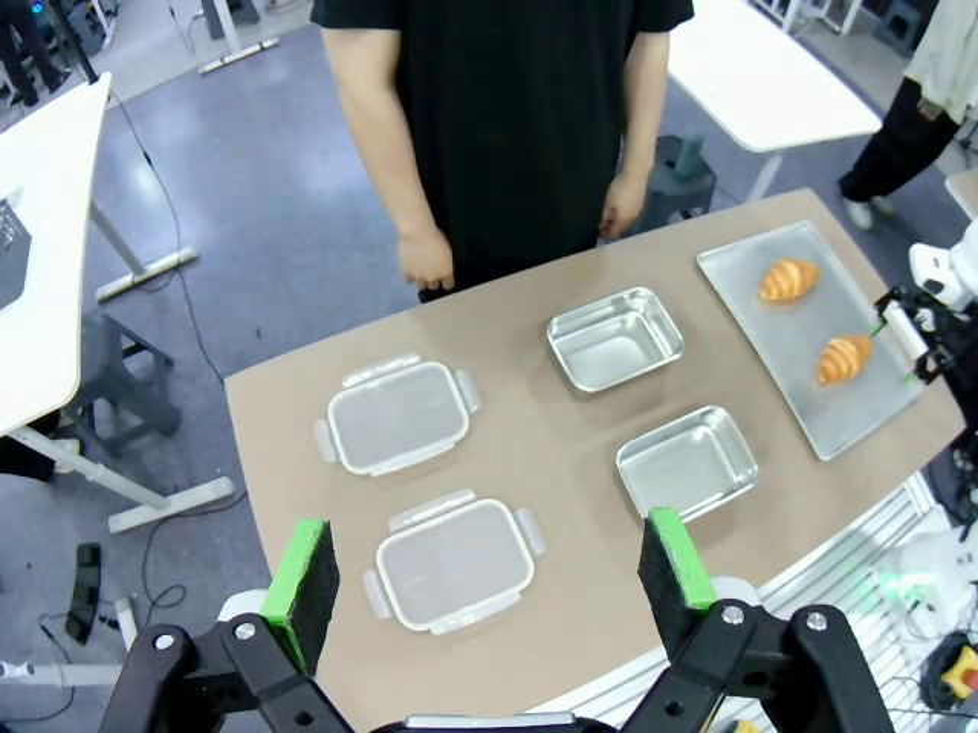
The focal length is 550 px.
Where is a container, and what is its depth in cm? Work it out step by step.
Location: (619, 336)
Edge pixels: (559, 362), (669, 316)
Size in the image = √((669 − 559)² + (362 − 316)²) = 119 px
True size ≈ 18.3 cm
Depth = focal length × true size / size in the image = 550 × 18.3 / 119 = 84.6 cm
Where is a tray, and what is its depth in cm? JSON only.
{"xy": [789, 335], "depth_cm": 84.7}
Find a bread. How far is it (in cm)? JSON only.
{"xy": [847, 355], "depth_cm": 78.0}
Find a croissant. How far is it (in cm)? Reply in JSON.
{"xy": [789, 278], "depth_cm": 84.3}
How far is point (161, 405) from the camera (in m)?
1.615
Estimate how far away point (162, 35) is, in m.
2.788
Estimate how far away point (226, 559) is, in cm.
152.4
